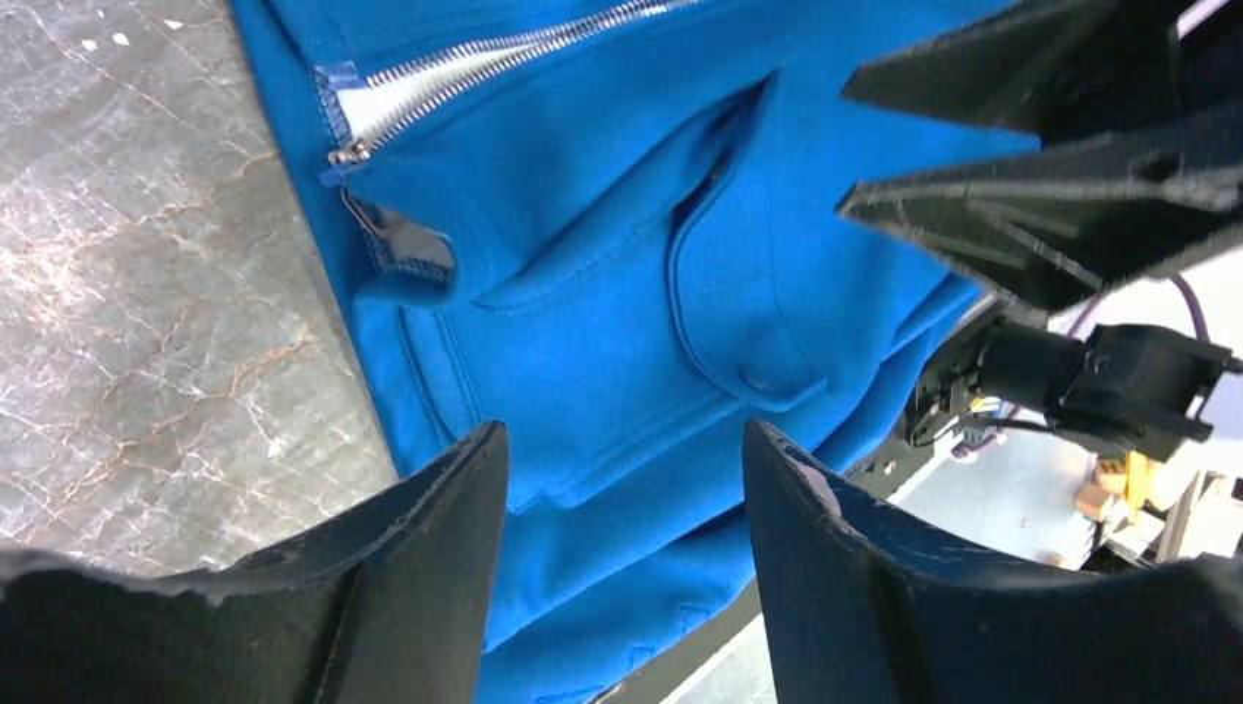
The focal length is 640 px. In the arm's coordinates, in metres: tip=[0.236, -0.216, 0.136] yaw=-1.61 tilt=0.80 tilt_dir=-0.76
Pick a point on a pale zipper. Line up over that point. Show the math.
Pale zipper: pixel (541, 43)
Spot straight below the gripper: (453, 325)
Offset right in the picture ≈ 0.041 m
Offset up in the picture ≈ 0.101 m
Picture right, in the arm's axes = (cos(yaw), sin(yaw)) = (cos(-1.61), sin(-1.61)) = (-0.039, -0.999)
Picture up, in the arm's axes = (-sin(yaw), cos(yaw)) = (0.999, -0.039)
Move = offset right × picture right + offset up × picture up = 0.041 × (-0.039, -0.999) + 0.101 × (0.999, -0.039) = (0.099, -0.045) m
Goal = tip + move = (0.236, -0.216) + (0.099, -0.045) = (0.335, -0.261) m
Length of the move = √(0.099² + (-0.045)²) = 0.109 m
Already lined up (within 0.02 m)? 0.109 ≥ 0.02, so no
